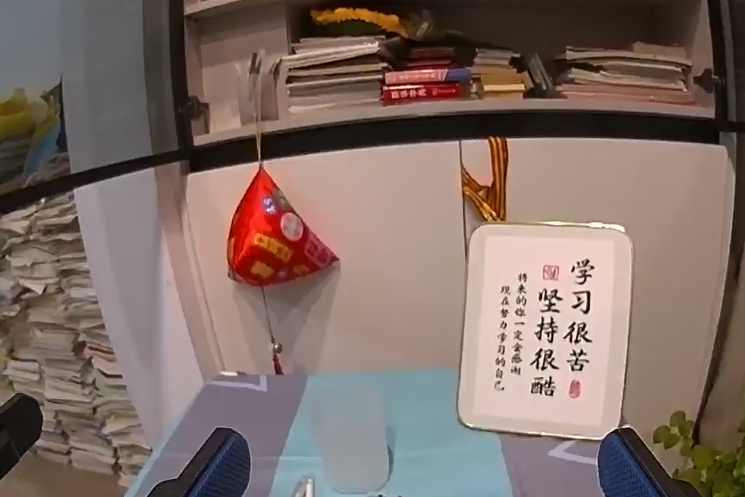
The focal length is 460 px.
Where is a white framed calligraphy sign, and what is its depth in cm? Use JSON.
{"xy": [547, 289], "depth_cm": 50.8}
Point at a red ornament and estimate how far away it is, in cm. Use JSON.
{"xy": [273, 245], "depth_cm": 68.7}
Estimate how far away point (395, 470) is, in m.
0.47
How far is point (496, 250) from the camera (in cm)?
52.9
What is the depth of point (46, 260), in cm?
87.4
